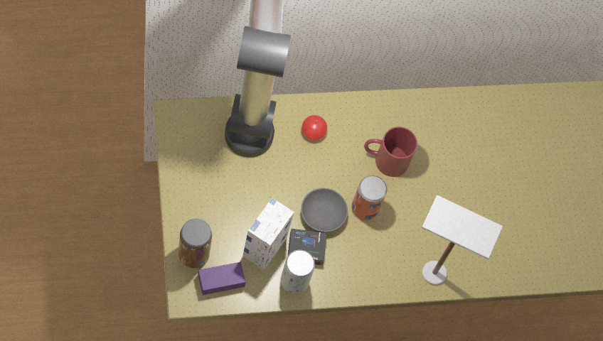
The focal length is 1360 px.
which one is more distant the box seen at (267, 234) or point (163, 288)
A. the box seen at (267, 234)
B. point (163, 288)
B
closest to cam between point (188, 247) and point (52, 289)?
A. point (52, 289)
B. point (188, 247)
B
Distance from the box seen at (267, 234) to the can seen at (369, 197)?
A. 0.45 meters
B. 0.26 meters
C. 0.76 meters
B
Find the distance between the can seen at (369, 197) and the camera.
A. 6.69 meters
B. 3.09 meters
B
Depth of point (20, 192) from the viewer?
A. 6.22 meters
B. 3.93 meters
C. 1.57 meters
D. 2.48 meters
B
how far is point (52, 289) from point (20, 192) in real life
A. 0.19 meters
B. 0.31 meters
B
Need depth of point (200, 253) from the camera.
A. 5.03 meters
B. 3.02 meters
B
